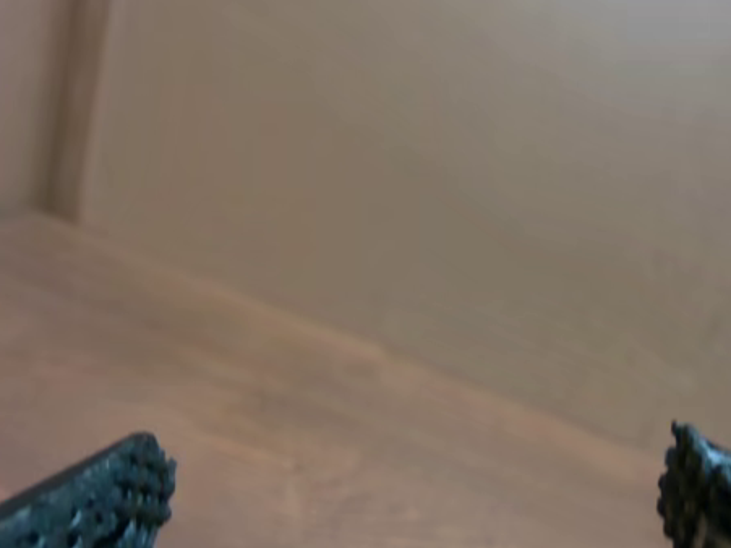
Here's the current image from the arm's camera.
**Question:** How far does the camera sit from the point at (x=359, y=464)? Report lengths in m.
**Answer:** 0.484 m or so.

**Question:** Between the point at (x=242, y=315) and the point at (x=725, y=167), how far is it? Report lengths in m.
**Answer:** ~0.584 m

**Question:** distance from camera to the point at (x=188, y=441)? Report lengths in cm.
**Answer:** 45.3 cm from the camera.

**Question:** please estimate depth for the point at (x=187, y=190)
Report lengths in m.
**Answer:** That's 0.706 m.

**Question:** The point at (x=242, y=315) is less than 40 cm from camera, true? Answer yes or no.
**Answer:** no

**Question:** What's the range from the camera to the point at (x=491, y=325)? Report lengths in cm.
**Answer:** That's 66.1 cm.

